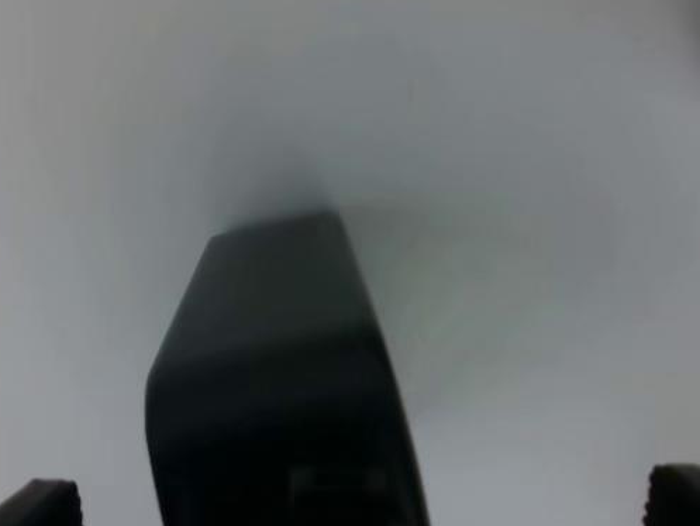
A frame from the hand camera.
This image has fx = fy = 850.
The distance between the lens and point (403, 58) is 19.4 centimetres.
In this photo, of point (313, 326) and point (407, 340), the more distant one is point (407, 340).
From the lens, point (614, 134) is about 20.2 centimetres away.
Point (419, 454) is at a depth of 21.8 centimetres.
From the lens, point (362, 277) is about 20.5 centimetres away.
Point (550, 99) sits 19.9 centimetres from the camera.
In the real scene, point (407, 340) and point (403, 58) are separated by 6.7 centimetres, point to point.
